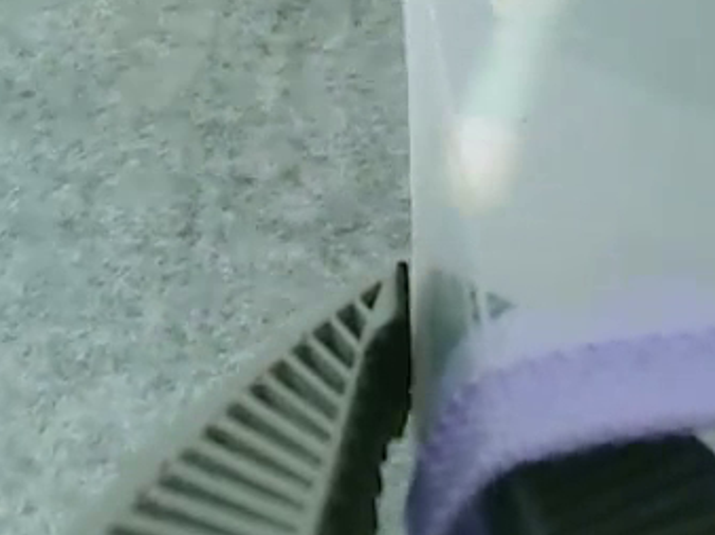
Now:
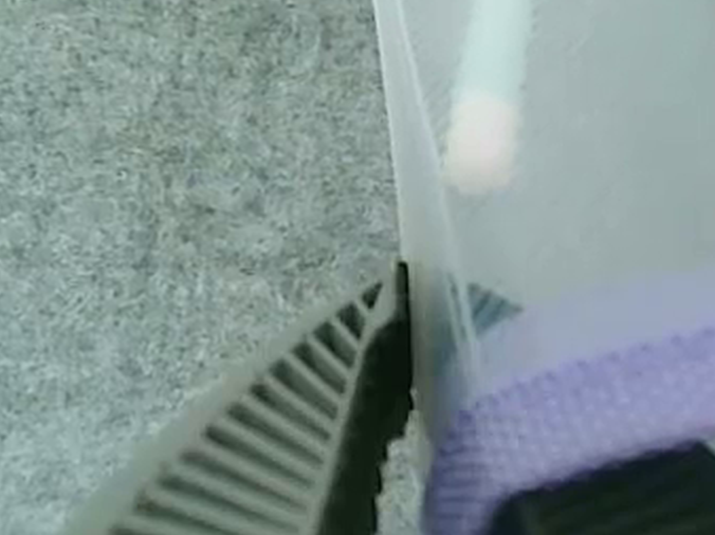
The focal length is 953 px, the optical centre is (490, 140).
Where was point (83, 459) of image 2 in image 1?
[132, 423]
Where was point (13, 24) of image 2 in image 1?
[61, 8]
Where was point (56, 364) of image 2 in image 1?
[104, 331]
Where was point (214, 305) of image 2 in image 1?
[256, 271]
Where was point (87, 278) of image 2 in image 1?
[134, 246]
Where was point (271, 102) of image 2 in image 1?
[302, 75]
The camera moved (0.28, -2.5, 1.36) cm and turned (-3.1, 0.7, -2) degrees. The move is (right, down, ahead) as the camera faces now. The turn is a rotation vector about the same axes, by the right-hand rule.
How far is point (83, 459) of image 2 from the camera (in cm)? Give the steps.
Same point in image 1: (132, 423)
Lens distortion: small
Corrected for the turn = (132, 423) rotated by (3.1, -0.7, 2) degrees = (115, 356)
Disparity in y = 356 - 459 = -103 px
Pixels from centre = 356 - 140 = 216 px
Depth = (focal length * move down - pixels from centre * move ahead) / disparity = (953 * (-2.5) - 216 * 1.36) / (-103) = (-2382.5 - 293.76) / (-103) = -2676.26 / (-103) = 26.0 cm
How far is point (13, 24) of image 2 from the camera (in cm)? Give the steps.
Same point in image 1: (61, 8)
Lens distortion: small
Corrected for the turn = (61, 8) rotated by (3.1, -0.7, 2) degrees = (49, -61)
Disparity in y = -61 - 24 = -85 px
Pixels from centre = -61 - 140 = -201 px
Depth = (focal length * move down - pixels from centre * move ahead) / disparity = (953 * (-2.5) - (-201) * 1.36) / (-85) = (-2382.5 - (-273.36)) / (-85) = -2109.14 / (-85) = 24.8 cm
